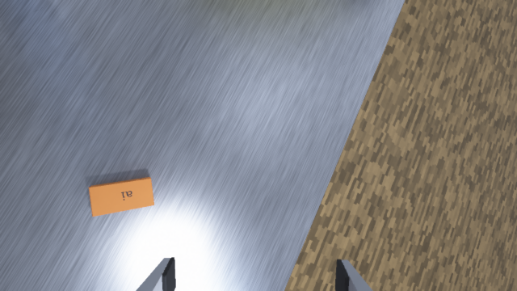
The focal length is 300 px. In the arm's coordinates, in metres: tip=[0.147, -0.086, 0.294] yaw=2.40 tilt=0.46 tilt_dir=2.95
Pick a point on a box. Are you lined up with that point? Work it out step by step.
Box: at (120, 196)
Where the gripper would land: (169, 193)
Gap right in the image ≈ -0.064 m
Gap up in the image ≈ 0.001 m
Image right, in the arm's axes = (cos(yaw), sin(yaw)) = (cos(2.40), sin(2.40)) = (-0.737, 0.675)
Image up, in the arm's axes = (-sin(yaw), cos(yaw)) = (-0.675, -0.737)
Move = gap right * image right + gap up * image up = -0.064 * (-0.737, 0.675) + 0.001 * (-0.675, -0.737) = (0.046, -0.044) m
New position = tip + move = (0.147, -0.086) + (0.046, -0.044) = (0.193, -0.130) m
Distance to move = sqrt(0.046^2 + (-0.044)^2) = 0.064 m
Lined up (within 0.02 m)? 0.064 >= 0.02, so no
